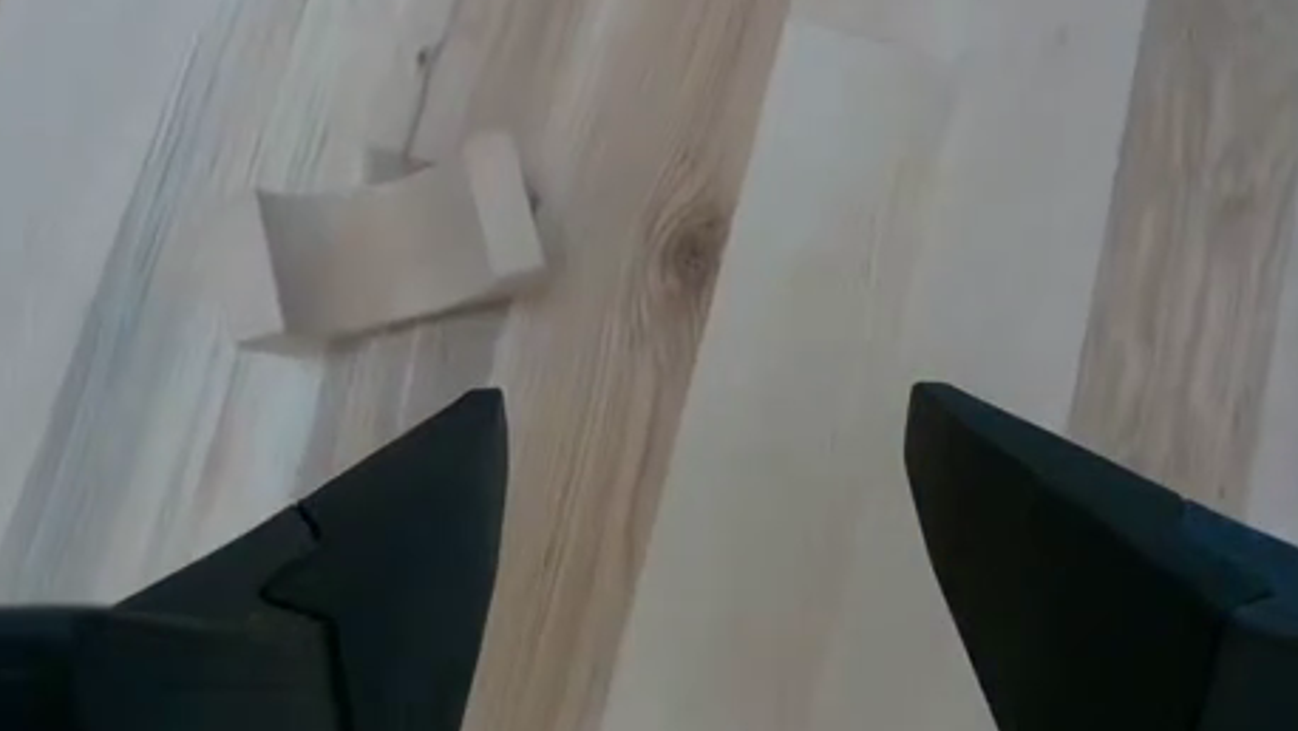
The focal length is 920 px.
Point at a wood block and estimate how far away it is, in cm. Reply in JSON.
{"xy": [358, 262], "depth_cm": 19.9}
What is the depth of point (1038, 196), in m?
0.22
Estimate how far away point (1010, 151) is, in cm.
22.1
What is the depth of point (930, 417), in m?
0.10
